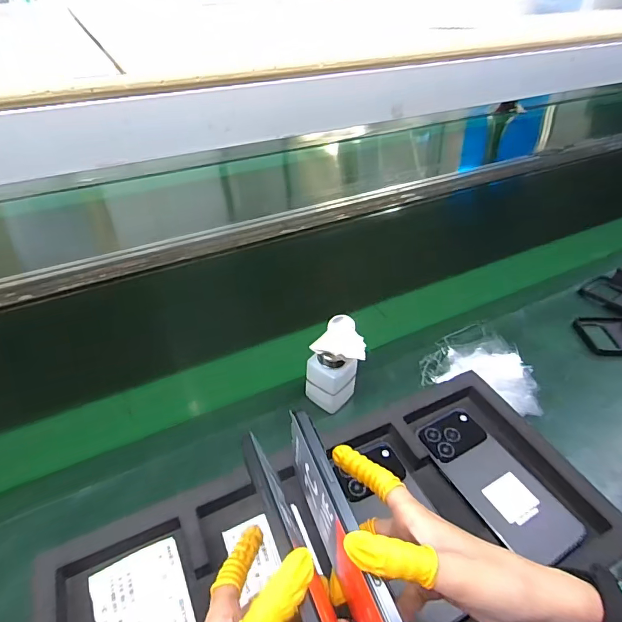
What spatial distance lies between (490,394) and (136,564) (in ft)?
1.310

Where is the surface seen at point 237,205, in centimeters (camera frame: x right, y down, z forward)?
(-45.8, -65.3, 260.6)

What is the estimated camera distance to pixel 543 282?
2.561ft

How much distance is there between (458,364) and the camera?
0.623 meters

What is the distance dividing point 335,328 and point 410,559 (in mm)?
324

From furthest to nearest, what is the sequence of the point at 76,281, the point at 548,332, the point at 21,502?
the point at 76,281, the point at 548,332, the point at 21,502

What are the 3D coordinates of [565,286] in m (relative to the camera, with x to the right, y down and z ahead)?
(0.482, -0.047, 0.794)

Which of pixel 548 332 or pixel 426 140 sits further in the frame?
pixel 426 140

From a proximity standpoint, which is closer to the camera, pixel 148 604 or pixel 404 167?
pixel 148 604

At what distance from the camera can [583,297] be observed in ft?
2.545

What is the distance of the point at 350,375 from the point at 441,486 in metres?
0.181

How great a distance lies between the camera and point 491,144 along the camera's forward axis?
1815mm

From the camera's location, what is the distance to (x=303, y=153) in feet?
8.845

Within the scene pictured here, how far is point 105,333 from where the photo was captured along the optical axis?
78.4 centimetres

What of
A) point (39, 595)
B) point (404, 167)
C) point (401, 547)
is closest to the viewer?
point (401, 547)

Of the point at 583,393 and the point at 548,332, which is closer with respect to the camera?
the point at 583,393

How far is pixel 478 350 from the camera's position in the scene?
0.624 m

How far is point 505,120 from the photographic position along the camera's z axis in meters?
1.780

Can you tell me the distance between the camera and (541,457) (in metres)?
0.426

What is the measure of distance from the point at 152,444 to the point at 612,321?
2.480 feet

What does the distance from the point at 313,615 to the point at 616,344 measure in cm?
68.7

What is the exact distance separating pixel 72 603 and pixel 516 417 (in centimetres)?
45.5

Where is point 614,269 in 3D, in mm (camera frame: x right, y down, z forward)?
(583, -79, 804)
